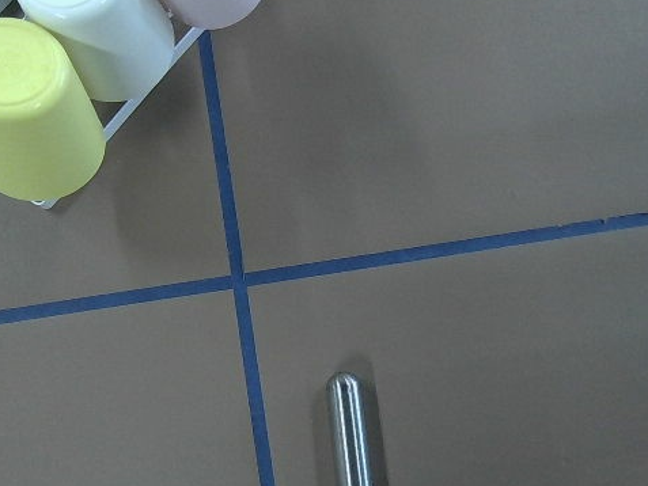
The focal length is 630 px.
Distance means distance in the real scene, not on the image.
Next, the distance between point [450, 106] and point [101, 368]. A rough figure will do. Tell me briefly. Close to 312 millimetres.
the depth at point [614, 33]? A rough figure will do. Answer in a sentence. Its depth is about 482 millimetres.
Is the camera more than 720 millimetres away from point [95, 344]? No
Range to point [450, 106]? A rough figure will do. Answer in a sentence. Point [450, 106] sits about 470 millimetres away.
What is the distance between point [614, 33] and point [91, 322], measured point to point? A rough figure will do. Tell me briefly. Around 436 millimetres.
What's the camera depth reading for point [91, 322]? A rough figure will do. Tell me briefly. Roughly 438 millimetres.
how far apart point [362, 452] and point [30, 323]
A rough figure will do. Answer in a sentence. They're about 246 millimetres apart.
Point [30, 323] — depth? A rough figure will do. Answer in a sentence. I'd estimate 437 millimetres.
